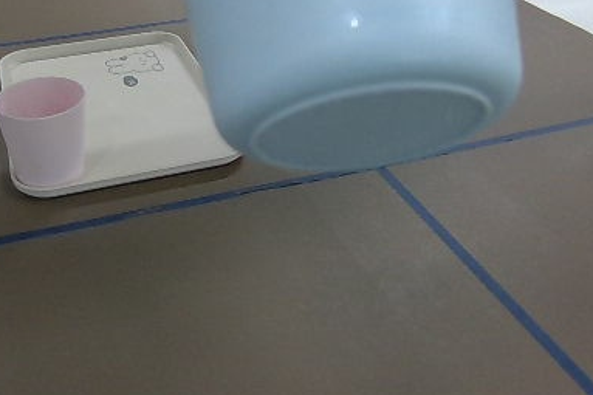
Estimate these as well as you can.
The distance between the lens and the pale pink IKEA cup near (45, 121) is 58 cm.
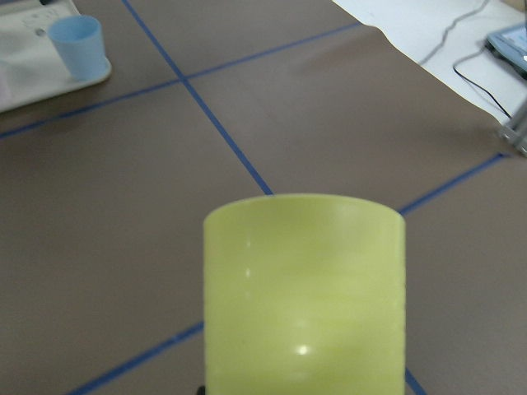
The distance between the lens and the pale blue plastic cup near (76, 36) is 62 cm.
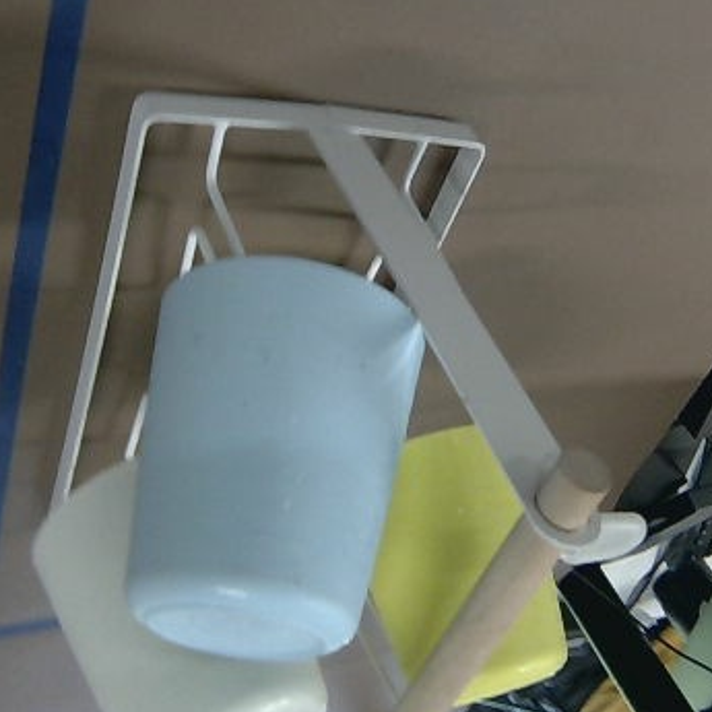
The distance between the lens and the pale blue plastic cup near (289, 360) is 24 cm.
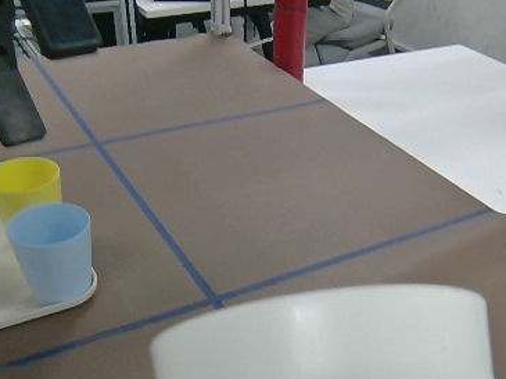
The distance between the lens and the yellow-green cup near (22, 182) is 59 cm.
